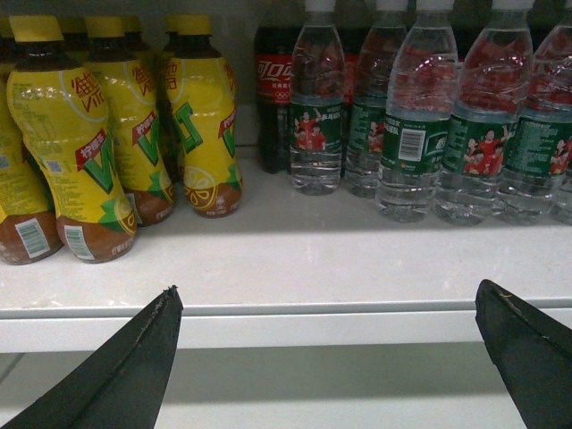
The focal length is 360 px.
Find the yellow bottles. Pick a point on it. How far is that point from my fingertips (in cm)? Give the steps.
Where the fingertips would meet: pixel (325, 305), depth: about 10.0 cm
Yellow bottles: pixel (68, 142), depth: about 27.5 cm
Ahead = object depth - fingertip depth = 27.5 - 10.0 = 17.5 cm
Right of the fingertips: about -18.2 cm
Down from the fingertips: about -8.6 cm
Distance = sqrt(ahead^2 + right^2 + down^2) = sqrt(17.5^2 + (-18.2)^2 + (-8.6)^2) = 26.7 cm
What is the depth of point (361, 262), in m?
0.345
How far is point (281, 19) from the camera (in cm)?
47.2
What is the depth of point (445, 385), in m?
0.501
